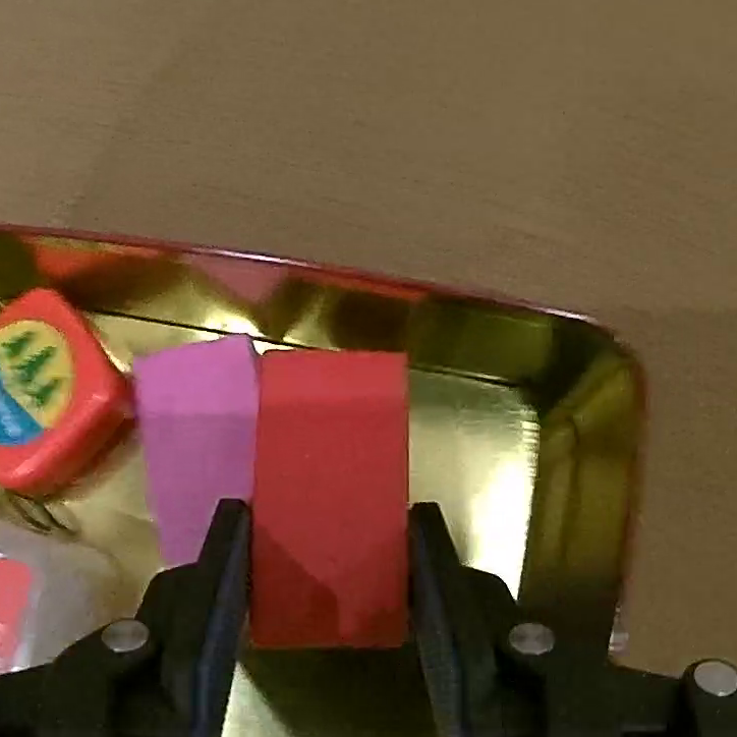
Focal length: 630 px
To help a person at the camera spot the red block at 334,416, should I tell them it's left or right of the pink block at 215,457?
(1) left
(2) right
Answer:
(2) right
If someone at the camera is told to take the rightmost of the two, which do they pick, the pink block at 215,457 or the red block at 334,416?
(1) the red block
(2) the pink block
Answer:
(1) the red block
